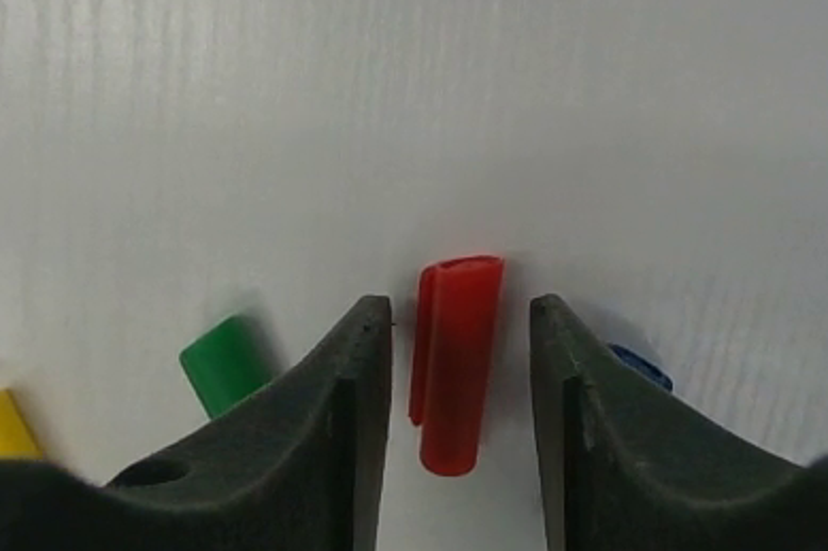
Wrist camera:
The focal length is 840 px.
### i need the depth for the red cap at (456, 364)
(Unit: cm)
about 15.2 centimeters

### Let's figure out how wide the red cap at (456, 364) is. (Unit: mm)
about 14 millimeters

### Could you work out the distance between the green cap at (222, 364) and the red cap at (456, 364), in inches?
about 1.7 inches

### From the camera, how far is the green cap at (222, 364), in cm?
about 15.2 centimeters

